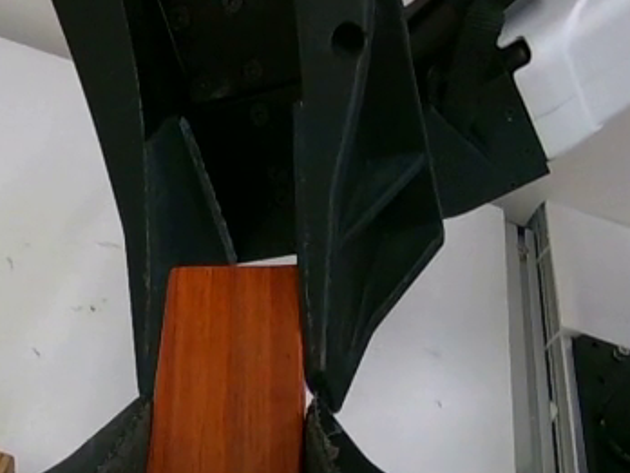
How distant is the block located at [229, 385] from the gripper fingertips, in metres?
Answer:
0.009 m
